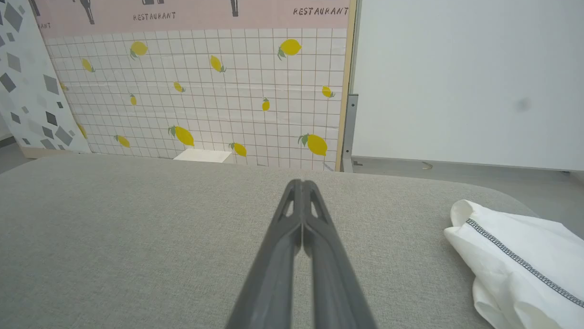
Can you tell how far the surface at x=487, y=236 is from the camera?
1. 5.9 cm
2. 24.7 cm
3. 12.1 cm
2
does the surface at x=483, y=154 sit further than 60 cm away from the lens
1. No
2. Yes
2
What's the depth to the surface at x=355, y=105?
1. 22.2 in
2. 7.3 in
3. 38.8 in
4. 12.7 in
3
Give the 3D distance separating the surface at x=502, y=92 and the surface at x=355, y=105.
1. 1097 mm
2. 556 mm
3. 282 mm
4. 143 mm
2
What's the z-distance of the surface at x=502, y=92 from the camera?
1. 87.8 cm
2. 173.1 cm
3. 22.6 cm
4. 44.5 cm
1
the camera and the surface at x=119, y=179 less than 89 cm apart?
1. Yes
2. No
1
